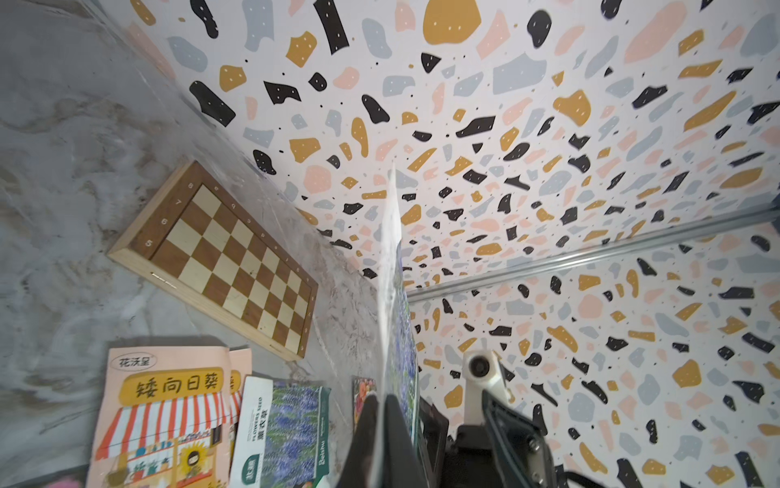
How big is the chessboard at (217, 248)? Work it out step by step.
Actual size ≈ 23.8 cm
Edge pixels: (147, 205), (313, 306)
Size in pixels = √((313 − 147)² + (306 − 205)²) = 194 px
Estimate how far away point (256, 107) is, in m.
0.383
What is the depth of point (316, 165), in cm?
47.2
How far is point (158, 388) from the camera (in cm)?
23.7
